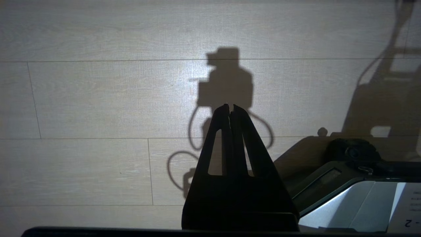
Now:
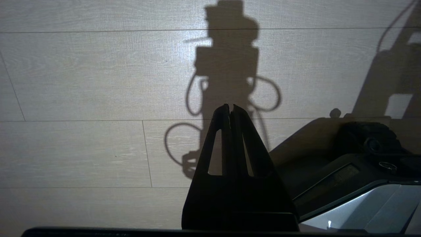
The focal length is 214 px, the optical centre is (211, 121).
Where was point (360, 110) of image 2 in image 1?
[347, 130]
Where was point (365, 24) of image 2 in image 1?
[339, 56]
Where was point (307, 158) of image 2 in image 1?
[300, 175]
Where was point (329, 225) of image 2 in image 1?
[318, 224]
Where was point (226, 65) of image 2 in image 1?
[224, 89]
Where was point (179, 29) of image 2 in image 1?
[183, 59]
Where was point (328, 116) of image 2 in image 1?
[316, 134]
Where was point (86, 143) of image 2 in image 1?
[94, 160]
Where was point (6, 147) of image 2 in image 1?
[18, 164]
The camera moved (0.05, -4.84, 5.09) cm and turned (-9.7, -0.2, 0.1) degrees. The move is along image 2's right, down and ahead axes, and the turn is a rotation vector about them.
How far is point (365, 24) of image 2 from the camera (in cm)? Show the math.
Match in image 1: (339, 56)
Lens distortion: small
Corrected for the turn = (339, 56) rotated by (9.7, 0.2, -0.1) degrees = (349, 13)
Shift in x = 349 - 365 = -16 px
Pixels from centre = 349 - 211 = 138 px
Depth = (focal length × move right - pixels from centre × move ahead) / shift = (214 × 0.05 - 138 × 5.09) / (-16) = (10.7 - 702.42) / (-16) = -691.72 / (-16) = 43.2 cm
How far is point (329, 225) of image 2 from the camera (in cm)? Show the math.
Match in image 1: (318, 224)
Lens distortion: small
Corrected for the turn = (318, 224) rotated by (9.7, 0.2, -0.1) degrees = (312, 182)
Shift in y = 182 - 225 = -43 px
Pixels from centre = 182 - 121 = 61 px
Depth = (focal length × move down - pixels from centre × move ahead) / shift = (214 × (-4.84) - 61 × 5.09) / (-43) = (-1035.76 - 310.49) / (-43) = -1346.25 / (-43) = 31.3 cm
